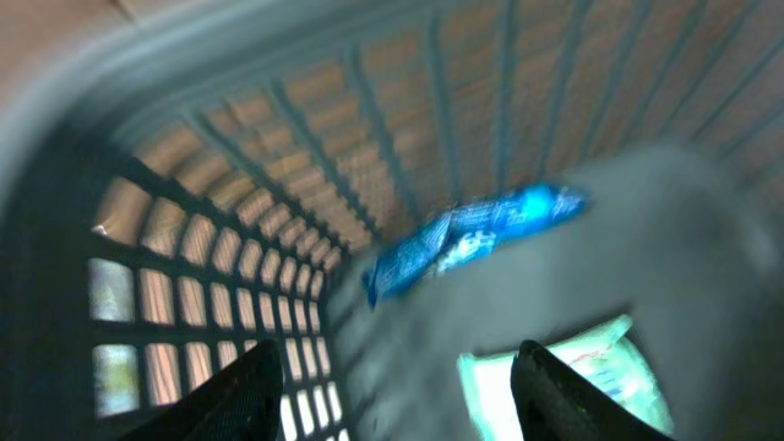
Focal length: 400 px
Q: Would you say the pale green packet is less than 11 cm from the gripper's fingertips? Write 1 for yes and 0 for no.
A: 0
